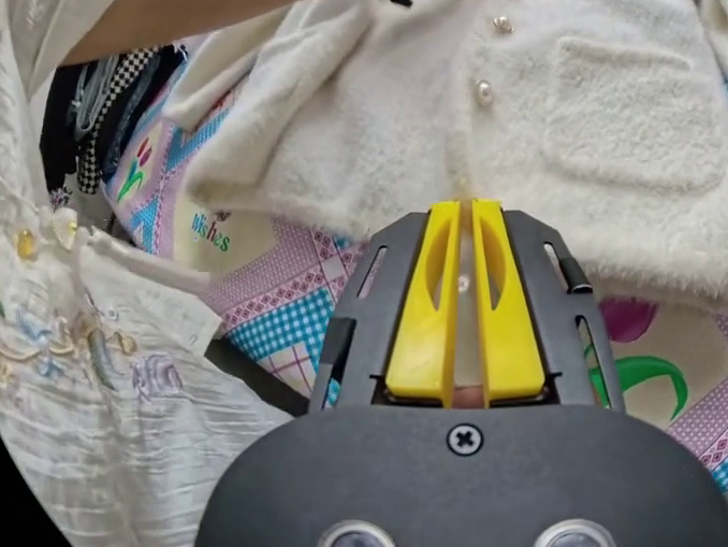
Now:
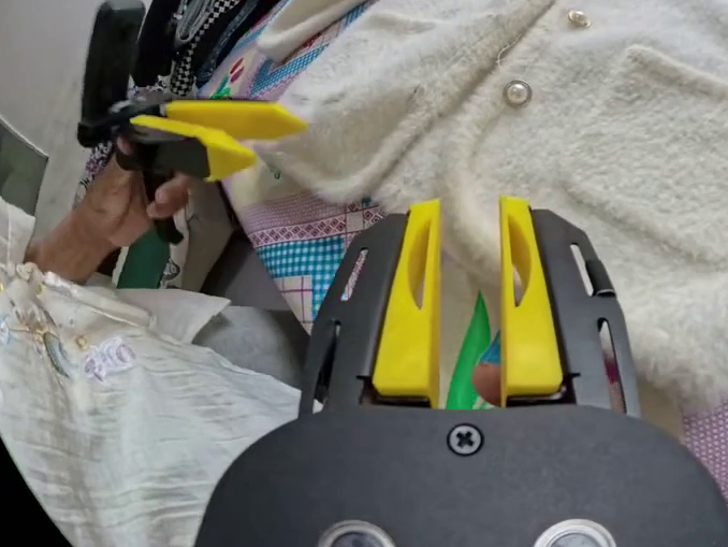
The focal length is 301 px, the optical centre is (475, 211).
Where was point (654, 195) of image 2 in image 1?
[630, 152]
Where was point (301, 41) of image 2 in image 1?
[211, 103]
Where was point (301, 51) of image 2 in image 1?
[212, 113]
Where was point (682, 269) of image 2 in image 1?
[680, 200]
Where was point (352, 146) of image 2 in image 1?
[314, 190]
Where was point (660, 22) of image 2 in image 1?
[574, 13]
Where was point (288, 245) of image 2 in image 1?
[265, 325]
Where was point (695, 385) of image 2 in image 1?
out of view
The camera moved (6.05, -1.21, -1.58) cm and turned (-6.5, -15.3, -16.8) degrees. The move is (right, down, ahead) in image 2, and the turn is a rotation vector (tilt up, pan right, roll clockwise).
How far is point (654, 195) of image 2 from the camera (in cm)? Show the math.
Same point in image 1: (630, 152)
Lens distortion: too large to triangulate
Depth: about 18.5 cm
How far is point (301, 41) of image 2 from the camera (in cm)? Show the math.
Same point in image 1: (211, 103)
Lens distortion: too large to triangulate
Depth: about 42.0 cm
